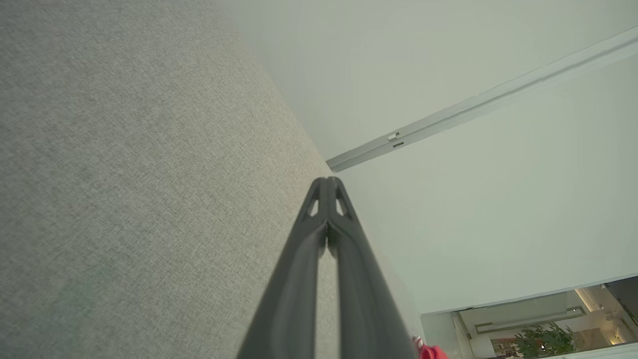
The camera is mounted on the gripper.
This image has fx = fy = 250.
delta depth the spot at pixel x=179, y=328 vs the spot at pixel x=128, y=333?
2.3 centimeters

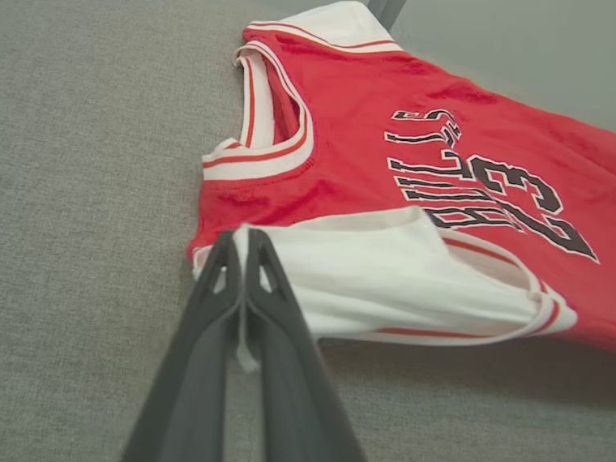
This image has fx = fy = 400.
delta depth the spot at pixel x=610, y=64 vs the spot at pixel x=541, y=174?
49.6 centimeters

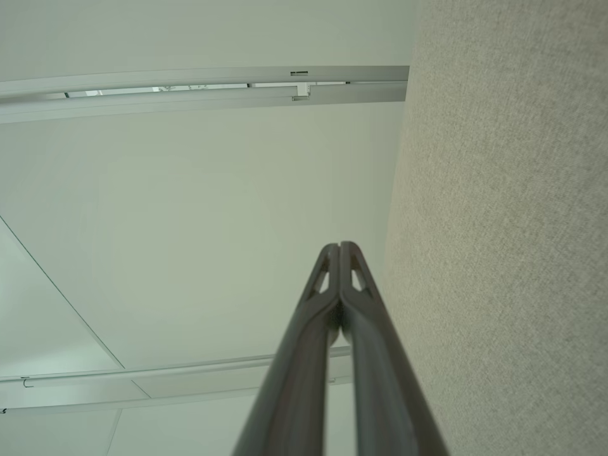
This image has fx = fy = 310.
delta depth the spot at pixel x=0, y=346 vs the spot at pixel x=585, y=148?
100.0 centimeters

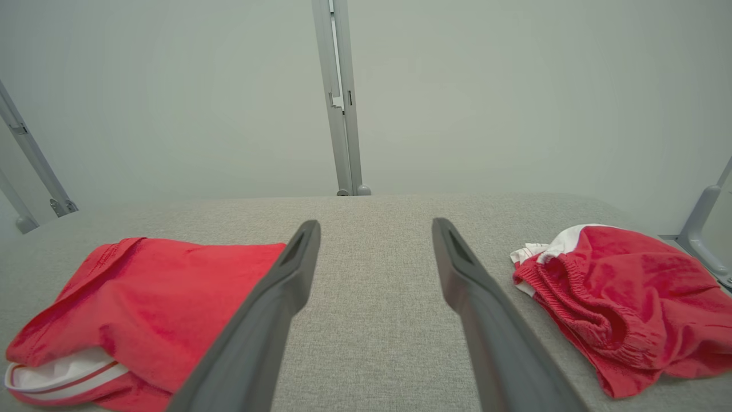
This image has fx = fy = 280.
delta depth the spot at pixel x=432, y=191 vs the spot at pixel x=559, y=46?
20.9 centimeters

